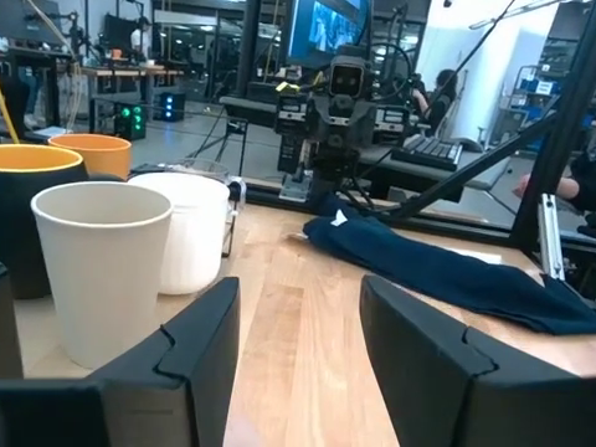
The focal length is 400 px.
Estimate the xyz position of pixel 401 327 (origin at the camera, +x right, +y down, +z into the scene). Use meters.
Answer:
(0.021, 0.021, 0.082)

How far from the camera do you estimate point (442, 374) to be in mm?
68

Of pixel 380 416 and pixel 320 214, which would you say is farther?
pixel 320 214

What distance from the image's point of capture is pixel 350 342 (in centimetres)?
40.9

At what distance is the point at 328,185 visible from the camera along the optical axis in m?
0.75

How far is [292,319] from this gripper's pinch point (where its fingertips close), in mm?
330

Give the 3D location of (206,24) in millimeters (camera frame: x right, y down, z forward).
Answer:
(-1170, -2547, 5058)

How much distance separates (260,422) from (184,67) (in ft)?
18.50

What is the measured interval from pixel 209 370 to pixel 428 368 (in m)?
0.04

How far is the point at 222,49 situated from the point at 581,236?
5095 mm

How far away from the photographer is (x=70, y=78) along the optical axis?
422.9cm

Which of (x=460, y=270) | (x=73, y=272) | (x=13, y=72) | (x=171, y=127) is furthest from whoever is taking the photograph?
(x=171, y=127)

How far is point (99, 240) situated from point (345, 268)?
40.2cm

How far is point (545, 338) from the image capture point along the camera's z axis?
1.574 ft

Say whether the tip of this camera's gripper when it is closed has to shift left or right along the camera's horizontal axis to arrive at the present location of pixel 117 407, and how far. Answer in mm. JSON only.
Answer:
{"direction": "left", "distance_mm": 18}

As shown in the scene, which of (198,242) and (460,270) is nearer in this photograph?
(198,242)

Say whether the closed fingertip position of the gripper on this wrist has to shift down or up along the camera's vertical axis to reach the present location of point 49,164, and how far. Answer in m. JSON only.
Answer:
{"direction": "up", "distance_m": 0.069}

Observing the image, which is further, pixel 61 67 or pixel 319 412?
pixel 61 67

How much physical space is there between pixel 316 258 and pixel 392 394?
1.629ft

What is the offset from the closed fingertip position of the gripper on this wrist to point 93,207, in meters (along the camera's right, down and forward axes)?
(-0.143, -0.031, 0.158)

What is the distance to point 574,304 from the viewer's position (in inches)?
20.76

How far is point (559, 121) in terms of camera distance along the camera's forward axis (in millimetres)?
691

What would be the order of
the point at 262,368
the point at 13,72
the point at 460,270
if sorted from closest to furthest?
the point at 262,368 < the point at 460,270 < the point at 13,72

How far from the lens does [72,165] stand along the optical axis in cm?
28.9

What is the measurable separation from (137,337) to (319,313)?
0.23 meters

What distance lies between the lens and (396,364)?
0.279 feet

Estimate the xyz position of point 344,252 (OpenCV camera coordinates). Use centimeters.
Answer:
(6.6, 4.2, 58.7)
